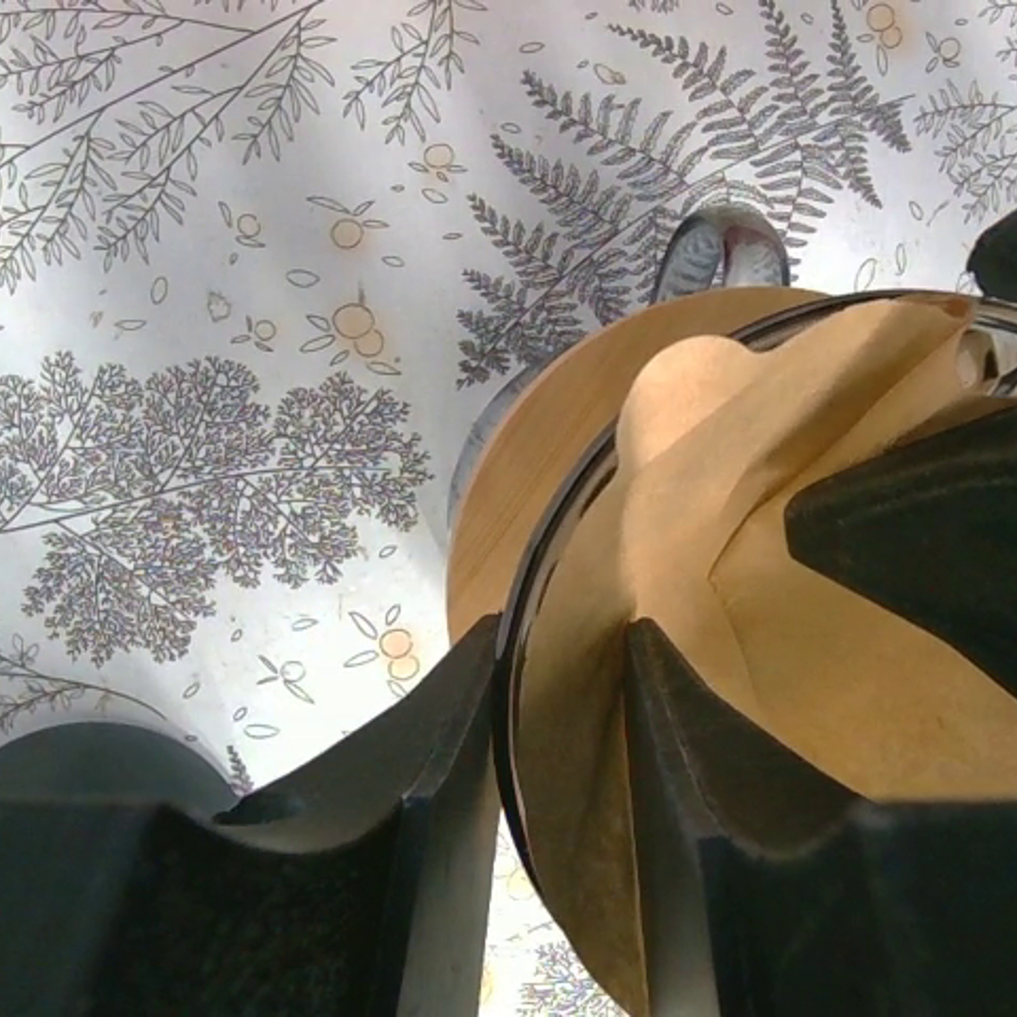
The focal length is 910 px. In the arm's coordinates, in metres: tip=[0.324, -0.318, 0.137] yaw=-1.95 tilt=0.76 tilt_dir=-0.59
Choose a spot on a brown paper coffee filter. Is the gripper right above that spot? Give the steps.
Brown paper coffee filter: pixel (844, 679)
Going straight down, the gripper lands at: (569, 632)
Offset right in the picture: about 0.048 m
Offset up in the picture: about -0.010 m
Picture right, in the arm's axes = (cos(yaw), sin(yaw)) = (cos(-1.95), sin(-1.95)) = (-0.370, -0.929)
Picture up, in the arm's axes = (-sin(yaw), cos(yaw)) = (0.929, -0.370)
Move = offset right * picture right + offset up * picture up = 0.048 * (-0.370, -0.929) + (-0.010) * (0.929, -0.370) = (-0.027, -0.041) m
Goal = tip + move = (0.324, -0.318) + (-0.027, -0.041) = (0.297, -0.359) m
Distance to move = sqrt((-0.027)^2 + (-0.041)^2) = 0.049 m
Lined up (within 0.02 m)? 0.049 >= 0.02, so no
